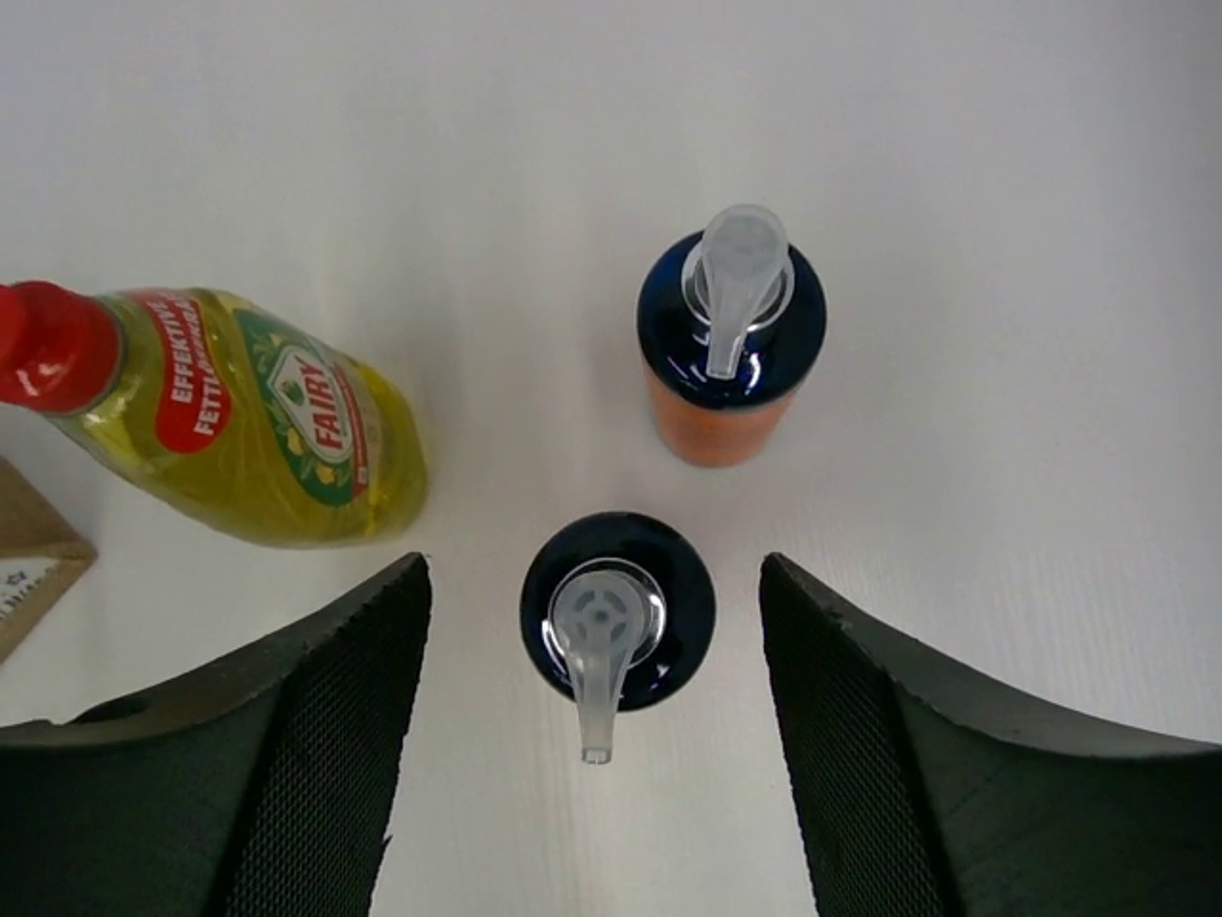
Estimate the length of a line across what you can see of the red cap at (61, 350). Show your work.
Actual size: about 2.9 cm
Edges: (61, 289), (61, 411)
Size in pixels = 411 - 289 = 122 px
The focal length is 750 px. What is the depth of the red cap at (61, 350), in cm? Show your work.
Depth = focal length * actual size / size in pixels = 750 * 2.9 / 122 = 17.8 cm
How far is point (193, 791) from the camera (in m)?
0.064
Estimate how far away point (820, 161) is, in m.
0.359
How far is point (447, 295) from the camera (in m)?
0.368
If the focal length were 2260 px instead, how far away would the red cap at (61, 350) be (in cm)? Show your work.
Depth = focal length * actual size / size in pixels = 2260 * 2.9 / 122 = 53.7 cm
